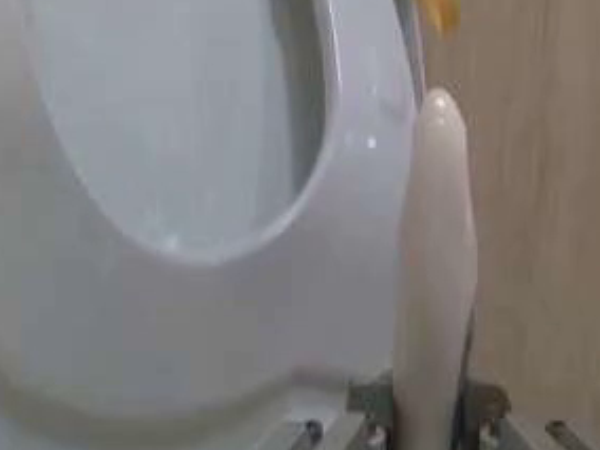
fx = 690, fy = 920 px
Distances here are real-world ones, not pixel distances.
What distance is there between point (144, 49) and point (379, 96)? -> 16.1 centimeters.
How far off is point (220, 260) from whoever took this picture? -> 41.3 centimeters.
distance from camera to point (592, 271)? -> 68.8 centimeters.
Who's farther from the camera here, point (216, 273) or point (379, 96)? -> Point (379, 96).
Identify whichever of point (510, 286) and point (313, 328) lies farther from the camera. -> Point (510, 286).
